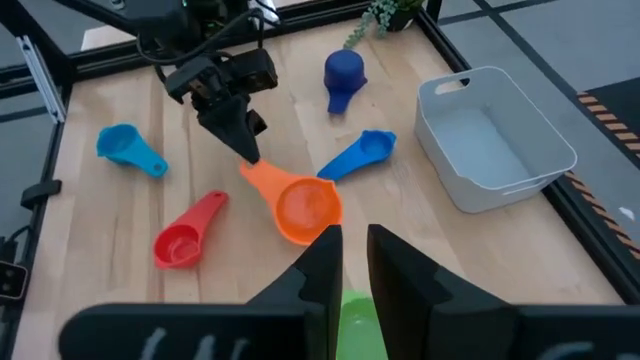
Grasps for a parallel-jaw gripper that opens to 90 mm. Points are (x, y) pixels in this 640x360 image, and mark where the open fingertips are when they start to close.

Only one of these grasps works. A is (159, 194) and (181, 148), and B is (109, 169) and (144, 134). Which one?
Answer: B

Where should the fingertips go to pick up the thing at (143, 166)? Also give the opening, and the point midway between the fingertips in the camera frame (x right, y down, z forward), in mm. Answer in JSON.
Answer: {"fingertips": [[125, 173], [153, 136]], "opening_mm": 77, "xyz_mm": [-296, -45, 525]}

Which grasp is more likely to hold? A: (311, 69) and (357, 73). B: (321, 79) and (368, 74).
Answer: B

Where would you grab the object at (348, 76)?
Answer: [[319, 76], [369, 75]]

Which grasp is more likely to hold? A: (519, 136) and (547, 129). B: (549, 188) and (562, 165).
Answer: A

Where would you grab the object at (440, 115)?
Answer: [[508, 181], [529, 200]]

